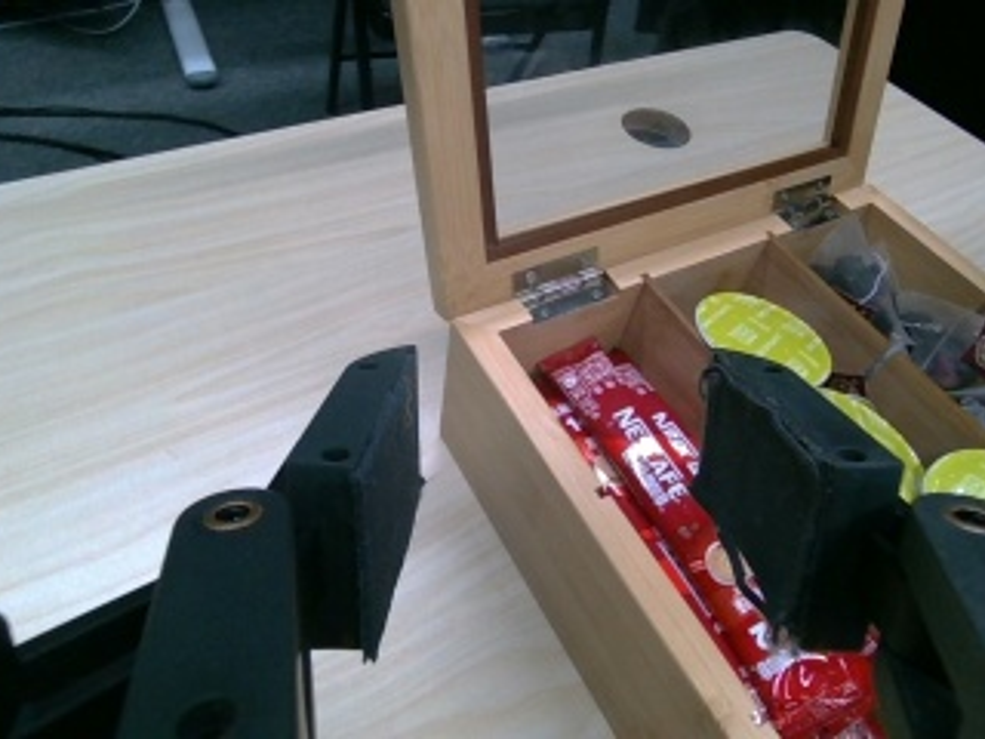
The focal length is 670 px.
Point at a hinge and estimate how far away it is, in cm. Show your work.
Pixel: (558, 284)
Endpoints: (555, 263), (571, 310)
Span in the image = √((571 - 555)² + (310 - 263)²) = 50 px
Actual span ≈ 1.9 cm
Distance from the camera = focal length × actual span / span in the image = 670 × 1.9 / 50 = 25.5 cm
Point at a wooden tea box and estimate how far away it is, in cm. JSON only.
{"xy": [611, 207], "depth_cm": 26.0}
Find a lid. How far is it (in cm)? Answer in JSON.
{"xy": [614, 158], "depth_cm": 25.7}
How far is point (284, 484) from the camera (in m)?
0.072
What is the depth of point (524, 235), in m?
0.243
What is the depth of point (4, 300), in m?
0.305
